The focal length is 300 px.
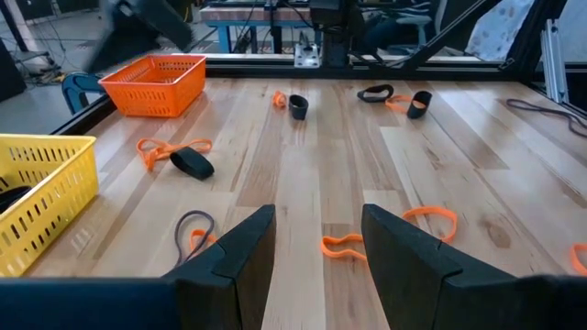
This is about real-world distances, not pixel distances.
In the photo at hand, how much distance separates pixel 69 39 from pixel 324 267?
5.25 m

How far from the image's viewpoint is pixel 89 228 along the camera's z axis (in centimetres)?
26.1

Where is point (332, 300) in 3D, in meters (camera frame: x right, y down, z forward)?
(0.026, 0.093, 0.207)

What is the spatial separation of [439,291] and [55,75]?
172.09 inches

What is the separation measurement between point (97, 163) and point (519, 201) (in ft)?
1.51

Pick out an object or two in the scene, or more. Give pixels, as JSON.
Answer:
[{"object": "orange band", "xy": [344, 247]}]

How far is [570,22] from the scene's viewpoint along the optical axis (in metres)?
0.58

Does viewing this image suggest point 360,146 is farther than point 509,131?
No

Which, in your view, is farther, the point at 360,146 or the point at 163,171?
the point at 360,146

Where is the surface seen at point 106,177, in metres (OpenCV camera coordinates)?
(-0.207, 0.011, 0.324)

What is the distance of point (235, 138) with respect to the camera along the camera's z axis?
1.295ft

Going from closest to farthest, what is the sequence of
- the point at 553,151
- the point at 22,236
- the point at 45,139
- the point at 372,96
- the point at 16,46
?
the point at 22,236 < the point at 45,139 < the point at 553,151 < the point at 372,96 < the point at 16,46

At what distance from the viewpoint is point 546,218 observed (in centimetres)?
27.2

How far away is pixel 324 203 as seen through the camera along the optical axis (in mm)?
289

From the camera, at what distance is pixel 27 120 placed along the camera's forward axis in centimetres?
236.6

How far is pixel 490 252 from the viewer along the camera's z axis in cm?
24.1

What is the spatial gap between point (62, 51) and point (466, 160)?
484.5 cm

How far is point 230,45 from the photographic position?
1653 millimetres
